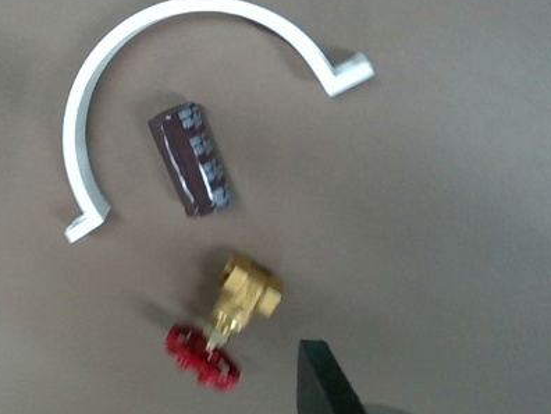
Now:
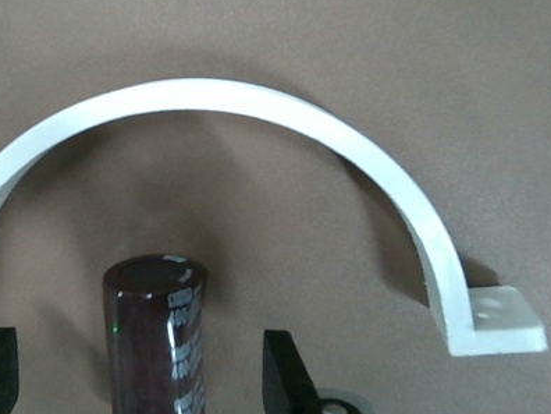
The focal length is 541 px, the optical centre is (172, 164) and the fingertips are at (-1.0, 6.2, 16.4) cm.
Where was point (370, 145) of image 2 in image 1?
[256, 7]
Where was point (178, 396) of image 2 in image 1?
[201, 163]
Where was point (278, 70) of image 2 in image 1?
out of view
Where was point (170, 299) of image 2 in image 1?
[180, 114]
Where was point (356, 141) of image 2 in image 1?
[249, 7]
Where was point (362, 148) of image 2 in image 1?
[253, 10]
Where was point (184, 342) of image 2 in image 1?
[196, 135]
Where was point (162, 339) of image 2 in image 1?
[182, 136]
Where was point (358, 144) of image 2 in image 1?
[250, 8]
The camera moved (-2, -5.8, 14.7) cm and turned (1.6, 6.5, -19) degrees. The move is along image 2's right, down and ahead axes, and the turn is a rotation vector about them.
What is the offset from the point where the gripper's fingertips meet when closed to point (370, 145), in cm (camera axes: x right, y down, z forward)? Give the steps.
Match in image 1: (256, 7)
Lens distortion: small
With the camera's turn undone = (256, 7) rotated by (-1.6, -6.5, 19) degrees = (238, 50)
Shift in x = 238 - 370 = -132 px
Pixels from centre = 238 - 172 = 66 px
Depth = (focal length * move right - pixels from centre * move ahead) / shift = (541 * (-2) - 66 * 14.7) / (-132) = (-1082 - 970.2) / (-132) = -2052.2 / (-132) = 15.5 cm
Right of the camera = (x - centre x) * depth / focal length = (370 - 172) * 15.5 / 541 = 5.7 cm
Down from the camera = (y - centre y) * depth / focal length = (145 - 164) * 15.5 / 541 = -0.5 cm
From the fingertips = (right, down, depth) - fingertips = (5.7, -0.5, 15.5) - (-1.0, 6.2, 16.4) = (6.7, -6.7, -0.9) cm
Between the fingers? no
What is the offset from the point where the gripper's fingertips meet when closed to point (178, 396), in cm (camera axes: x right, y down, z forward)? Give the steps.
Match in image 1: (201, 163)
Lens distortion: small
With the camera's turn undone = (201, 163) rotated by (-1.6, -6.5, 19) degrees = (137, 177)
Shift in y = 177 - 396 = -219 px
Pixels from centre = 177 - 164 = 13 px
Depth = (focal length * move down - pixels from centre * move ahead) / shift = (541 * (-5.8) - 13 * 14.7) / (-219) = (-3137.8 - 191.1) / (-219) = -3328.9 / (-219) = 15.2 cm
Right of the camera = (x - centre x) * depth / focal length = (178 - 172) * 15.2 / 541 = 0.2 cm
Down from the camera = (y - centre y) * depth / focal length = (396 - 164) * 15.2 / 541 = 6.5 cm
From the fingertips = (right, down, depth) - fingertips = (0.2, 6.5, 15.2) - (-1.0, 6.2, 16.4) = (1.2, 0.3, -1.2) cm
Between the fingers? yes
